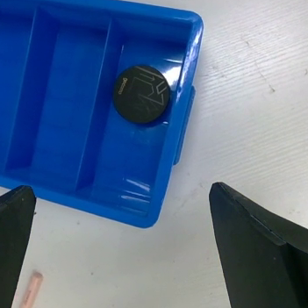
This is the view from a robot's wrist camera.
fingers to the compact at (x=143, y=94) forward along the gripper's axis:
0.196 m
